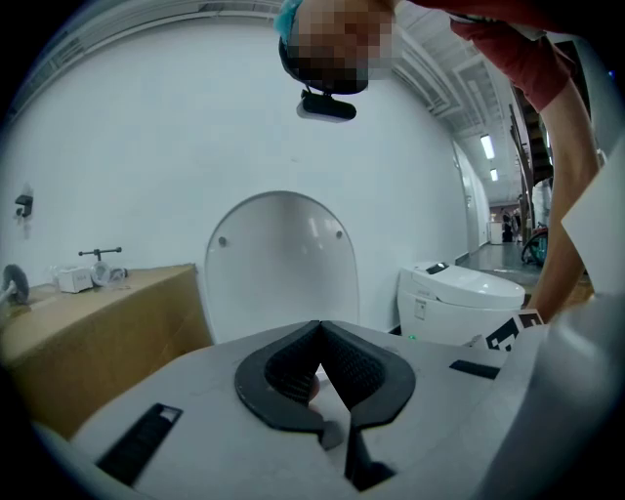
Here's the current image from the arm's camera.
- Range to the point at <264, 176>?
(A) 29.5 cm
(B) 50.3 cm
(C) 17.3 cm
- B
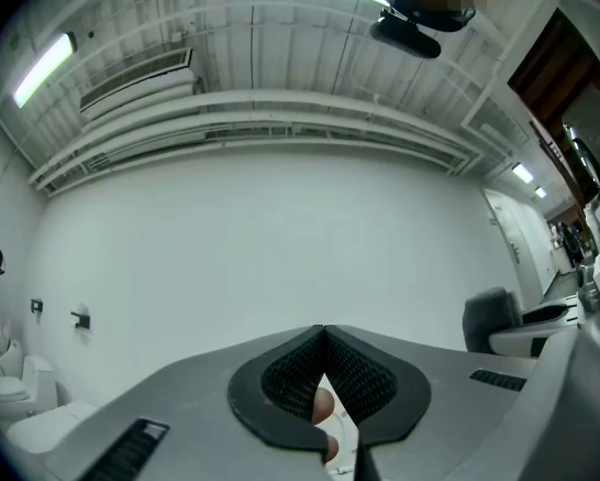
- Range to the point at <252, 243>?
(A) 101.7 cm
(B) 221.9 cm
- A
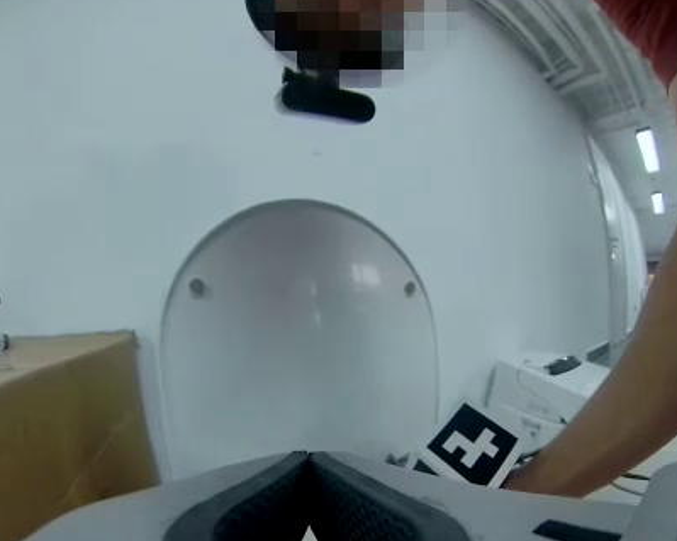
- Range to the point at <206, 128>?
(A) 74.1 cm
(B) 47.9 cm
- B
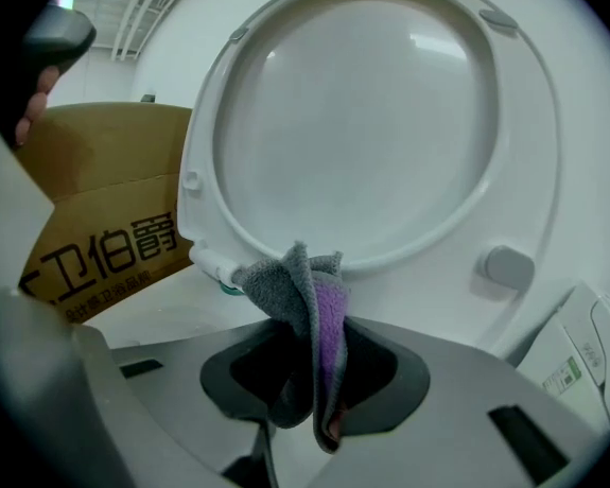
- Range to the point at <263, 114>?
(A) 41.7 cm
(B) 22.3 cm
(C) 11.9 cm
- C
